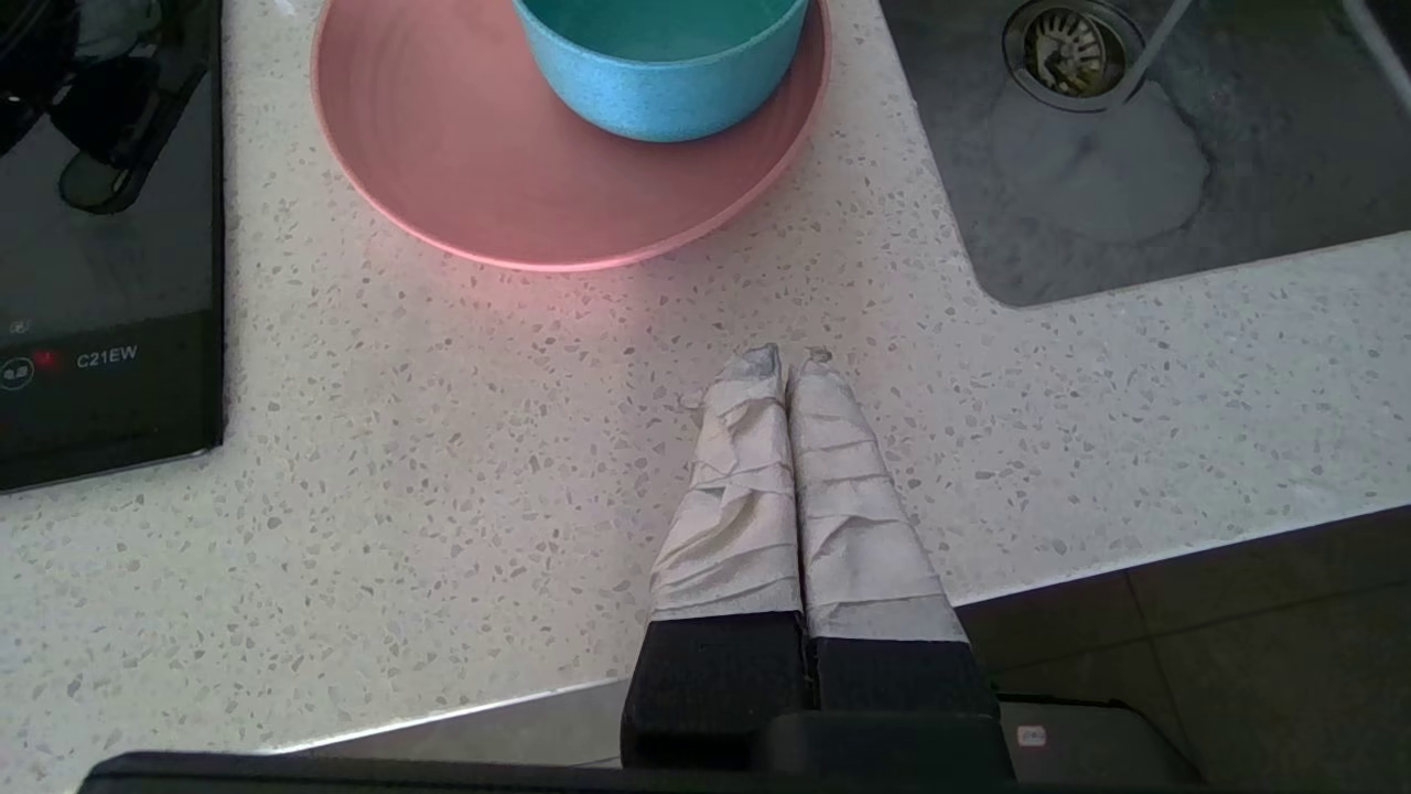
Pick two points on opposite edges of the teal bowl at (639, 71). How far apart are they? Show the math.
Physical span ~ 9.4 cm
Opposite edges: (540, 71), (785, 71)
Span in the image = 785 - 540 = 245 px
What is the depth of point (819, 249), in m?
0.29
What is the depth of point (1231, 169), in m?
0.31
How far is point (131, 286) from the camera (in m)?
0.28
